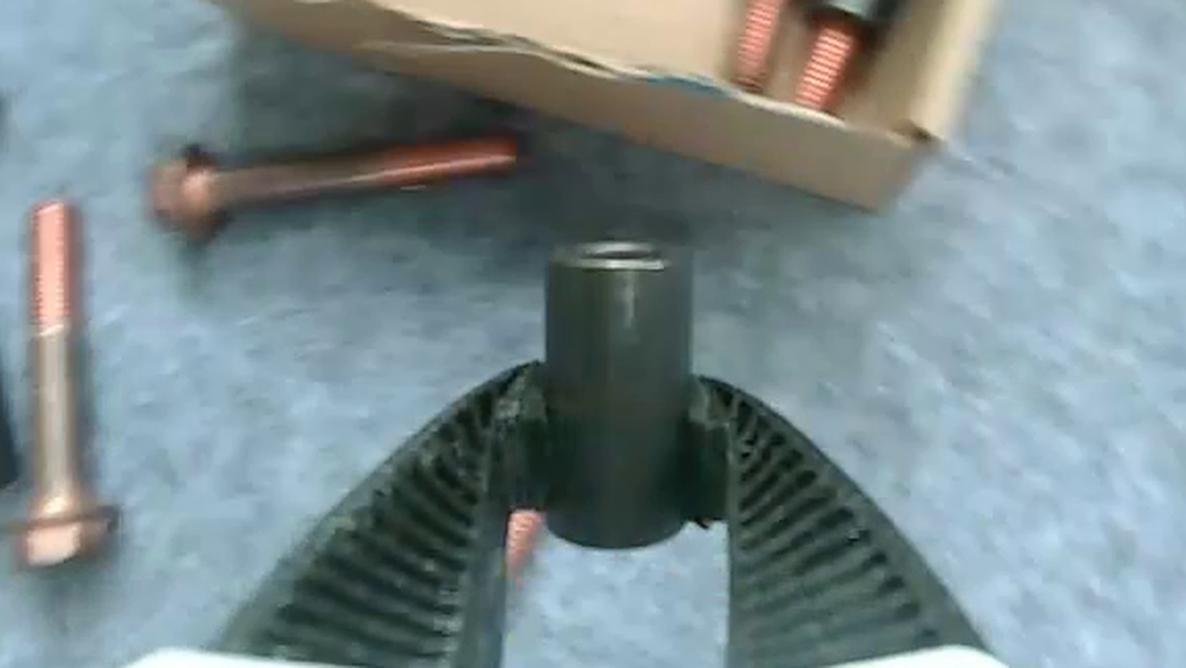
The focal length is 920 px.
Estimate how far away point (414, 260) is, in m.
0.196
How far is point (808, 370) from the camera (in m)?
0.185
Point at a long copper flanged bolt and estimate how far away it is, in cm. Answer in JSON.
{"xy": [68, 525], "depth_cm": 17.6}
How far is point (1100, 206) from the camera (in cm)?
18.8
